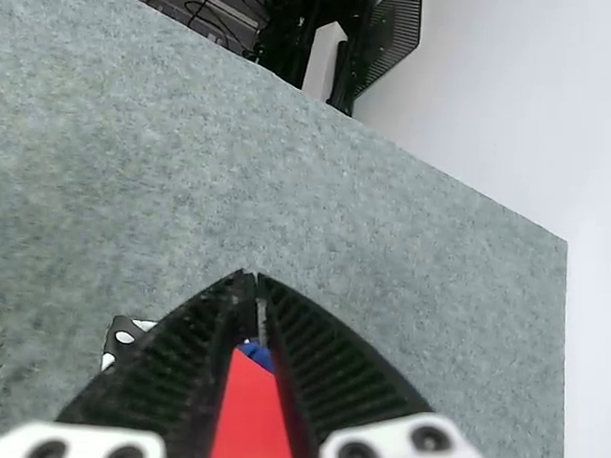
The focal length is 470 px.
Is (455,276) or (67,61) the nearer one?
(67,61)

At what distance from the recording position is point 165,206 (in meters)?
0.354

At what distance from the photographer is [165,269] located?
0.342 metres

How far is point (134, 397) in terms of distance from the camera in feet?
0.284

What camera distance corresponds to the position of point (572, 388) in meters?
0.499

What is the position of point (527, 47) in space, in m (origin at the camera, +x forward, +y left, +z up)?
(0.733, -0.337, 0.276)

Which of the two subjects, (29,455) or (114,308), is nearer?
(29,455)

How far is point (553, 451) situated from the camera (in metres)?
0.464

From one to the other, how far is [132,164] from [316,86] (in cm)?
88.1

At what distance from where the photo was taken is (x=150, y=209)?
348 mm

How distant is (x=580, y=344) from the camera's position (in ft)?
1.664

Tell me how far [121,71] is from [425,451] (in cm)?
36.7

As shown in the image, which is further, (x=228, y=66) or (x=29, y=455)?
(x=228, y=66)

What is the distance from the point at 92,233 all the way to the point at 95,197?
0.089ft

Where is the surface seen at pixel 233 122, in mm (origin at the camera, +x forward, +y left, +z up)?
(399, 61, 90)

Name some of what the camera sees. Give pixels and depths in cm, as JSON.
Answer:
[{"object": "red shirt", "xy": [245, 406], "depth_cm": 28.0}, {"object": "counter", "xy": [116, 165], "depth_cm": 34.5}]

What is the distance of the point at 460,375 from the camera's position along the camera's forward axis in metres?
0.438

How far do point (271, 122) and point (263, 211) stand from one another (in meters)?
0.084
